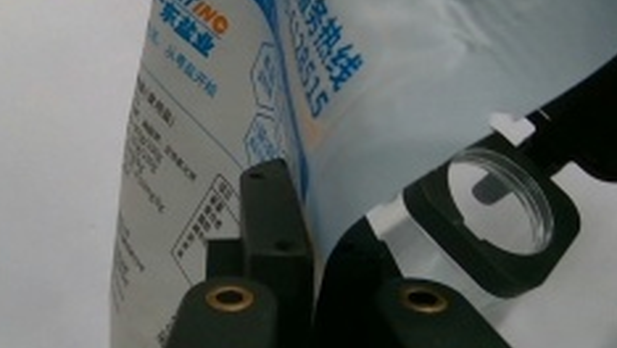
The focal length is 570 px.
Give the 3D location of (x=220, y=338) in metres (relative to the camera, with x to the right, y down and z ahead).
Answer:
(-0.010, 0.019, 0.066)

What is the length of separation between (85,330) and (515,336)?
24.1cm

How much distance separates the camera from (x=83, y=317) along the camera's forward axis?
0.814 ft

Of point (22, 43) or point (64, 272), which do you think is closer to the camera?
point (64, 272)

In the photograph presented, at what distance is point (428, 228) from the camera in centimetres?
26.4

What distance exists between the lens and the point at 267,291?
0.076m

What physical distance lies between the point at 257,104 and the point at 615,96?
0.218 meters

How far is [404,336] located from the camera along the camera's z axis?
0.225 ft

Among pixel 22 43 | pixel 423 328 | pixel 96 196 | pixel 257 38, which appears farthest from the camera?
pixel 22 43

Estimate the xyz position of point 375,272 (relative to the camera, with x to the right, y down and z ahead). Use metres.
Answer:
(0.009, 0.014, 0.085)

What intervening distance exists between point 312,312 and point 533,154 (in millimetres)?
252

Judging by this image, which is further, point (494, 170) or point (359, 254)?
point (494, 170)

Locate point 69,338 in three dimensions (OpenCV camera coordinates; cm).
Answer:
(-10.6, 7.4, 24.1)

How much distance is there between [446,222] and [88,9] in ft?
0.834

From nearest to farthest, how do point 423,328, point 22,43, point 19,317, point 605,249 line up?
point 423,328 → point 19,317 → point 22,43 → point 605,249

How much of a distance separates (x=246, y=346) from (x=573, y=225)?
257 millimetres

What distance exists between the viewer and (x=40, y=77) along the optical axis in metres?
0.311

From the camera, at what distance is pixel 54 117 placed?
30.0 cm

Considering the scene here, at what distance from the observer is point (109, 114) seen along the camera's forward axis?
0.315m

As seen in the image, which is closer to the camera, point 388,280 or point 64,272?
point 388,280

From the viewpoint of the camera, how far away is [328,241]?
0.285 feet

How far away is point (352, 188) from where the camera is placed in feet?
0.286

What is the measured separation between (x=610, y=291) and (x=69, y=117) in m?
0.356
